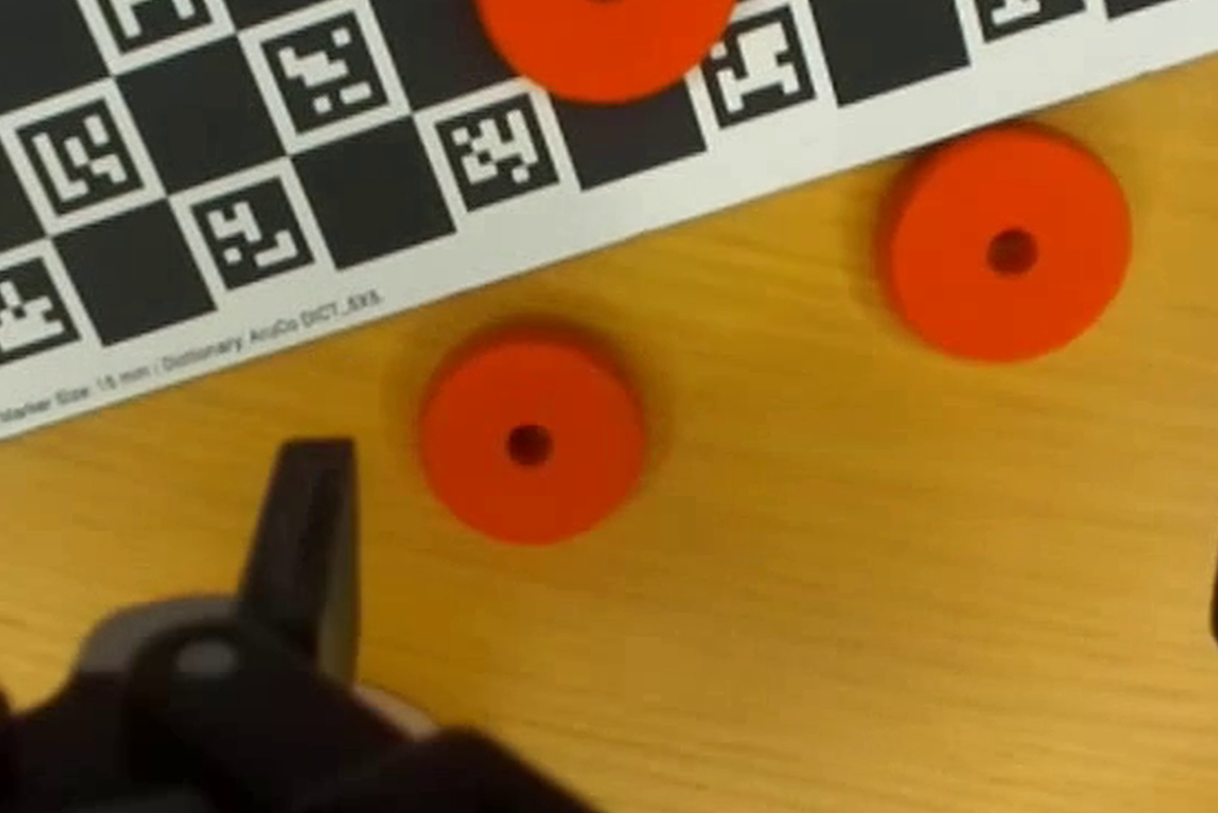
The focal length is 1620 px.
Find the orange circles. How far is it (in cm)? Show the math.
Position in the image: (531, 485)
Opposite edges: (415, 430), (648, 430)
Size in the image = 648 - 415 = 233 px
Real size ≈ 3.7 cm
Distance from the camera = focal length × real size / size in the image = 1620 × 3.7 / 233 = 25.7 cm
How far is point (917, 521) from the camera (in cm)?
26.9
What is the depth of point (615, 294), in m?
0.259
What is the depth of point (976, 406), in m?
0.262
